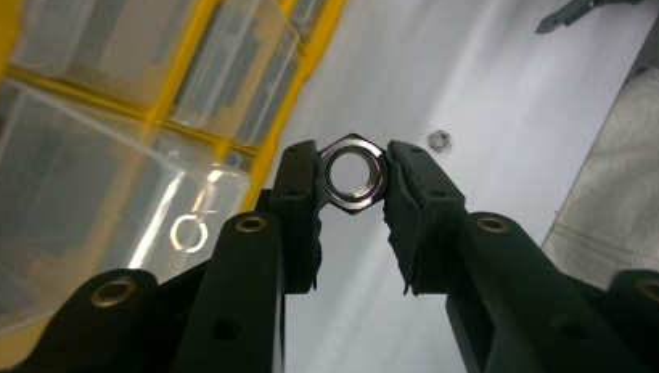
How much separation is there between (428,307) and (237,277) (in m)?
0.354

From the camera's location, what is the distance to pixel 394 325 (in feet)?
1.242

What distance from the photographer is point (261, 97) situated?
1.000 feet

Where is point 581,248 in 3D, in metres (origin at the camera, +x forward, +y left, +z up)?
(0.351, -0.255, -0.063)

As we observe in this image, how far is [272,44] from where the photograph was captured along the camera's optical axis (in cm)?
28.9

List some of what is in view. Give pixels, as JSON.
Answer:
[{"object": "steel hex nut", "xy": [354, 172]}, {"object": "ring-shaped glint", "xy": [187, 233]}]

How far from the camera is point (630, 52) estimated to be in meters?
0.354

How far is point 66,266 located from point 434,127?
340 mm

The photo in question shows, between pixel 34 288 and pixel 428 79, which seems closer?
pixel 34 288

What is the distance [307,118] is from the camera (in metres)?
0.403

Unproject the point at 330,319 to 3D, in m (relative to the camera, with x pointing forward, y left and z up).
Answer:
(0.389, -0.001, -0.148)

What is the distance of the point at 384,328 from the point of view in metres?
0.380

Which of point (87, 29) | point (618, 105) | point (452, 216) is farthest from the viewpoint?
point (618, 105)

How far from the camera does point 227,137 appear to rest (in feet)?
0.950

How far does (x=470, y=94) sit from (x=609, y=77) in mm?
138

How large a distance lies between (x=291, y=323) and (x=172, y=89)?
292 mm

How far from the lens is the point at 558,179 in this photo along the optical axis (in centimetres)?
36.0

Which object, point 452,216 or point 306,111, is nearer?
point 452,216
